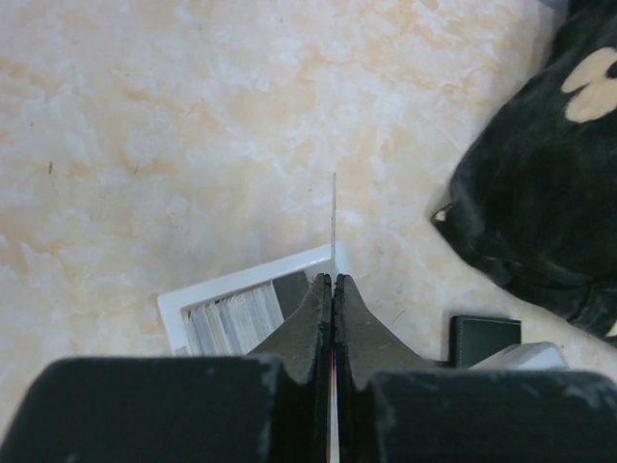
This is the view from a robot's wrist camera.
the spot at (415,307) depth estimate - 0.371m
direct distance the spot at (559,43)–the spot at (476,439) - 0.521m
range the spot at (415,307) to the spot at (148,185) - 0.245m
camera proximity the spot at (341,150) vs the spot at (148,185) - The spot at (148,185)
